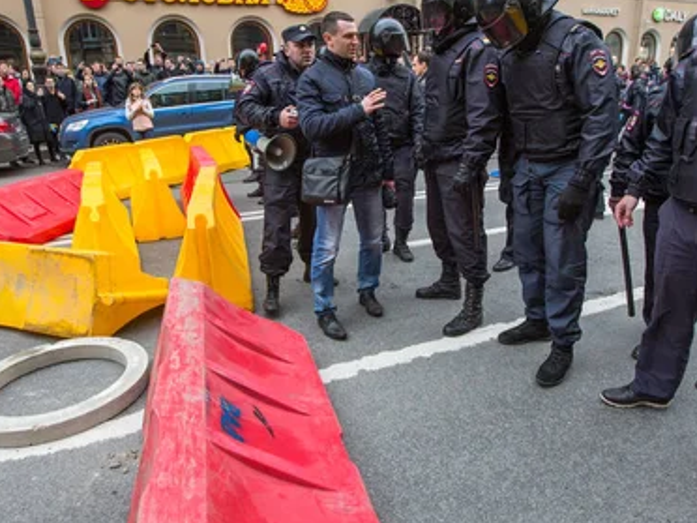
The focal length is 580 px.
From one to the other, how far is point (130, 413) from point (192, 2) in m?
17.2

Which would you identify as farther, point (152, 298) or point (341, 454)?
point (152, 298)

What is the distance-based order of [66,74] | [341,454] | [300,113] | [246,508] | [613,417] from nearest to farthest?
1. [246,508]
2. [341,454]
3. [613,417]
4. [300,113]
5. [66,74]

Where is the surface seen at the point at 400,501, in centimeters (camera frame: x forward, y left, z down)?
(235, -21, 96)

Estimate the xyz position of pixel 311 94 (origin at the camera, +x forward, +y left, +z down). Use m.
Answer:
(3.72, 0.23, -1.06)

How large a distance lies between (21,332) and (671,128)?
162 inches

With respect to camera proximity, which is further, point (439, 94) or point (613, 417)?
point (439, 94)

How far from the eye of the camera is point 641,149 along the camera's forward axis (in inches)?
117

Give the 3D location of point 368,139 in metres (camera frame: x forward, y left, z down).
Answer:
(3.89, -0.14, -0.81)

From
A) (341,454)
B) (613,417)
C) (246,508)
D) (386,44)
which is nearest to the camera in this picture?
(246,508)

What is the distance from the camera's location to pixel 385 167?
13.3 feet

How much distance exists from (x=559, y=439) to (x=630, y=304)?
4.67 feet

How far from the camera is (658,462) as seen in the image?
253cm

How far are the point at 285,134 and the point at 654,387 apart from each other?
282 cm

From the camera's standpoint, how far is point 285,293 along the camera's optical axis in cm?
475

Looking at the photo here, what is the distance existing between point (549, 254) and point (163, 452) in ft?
7.47

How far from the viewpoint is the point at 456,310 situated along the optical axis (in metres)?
4.29

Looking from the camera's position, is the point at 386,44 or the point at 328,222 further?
the point at 386,44

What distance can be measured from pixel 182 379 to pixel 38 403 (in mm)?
1554

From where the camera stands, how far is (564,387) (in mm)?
3173

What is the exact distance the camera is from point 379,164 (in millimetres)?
3974

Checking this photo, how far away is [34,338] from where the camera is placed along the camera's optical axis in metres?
4.01

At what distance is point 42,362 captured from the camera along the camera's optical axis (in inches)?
140
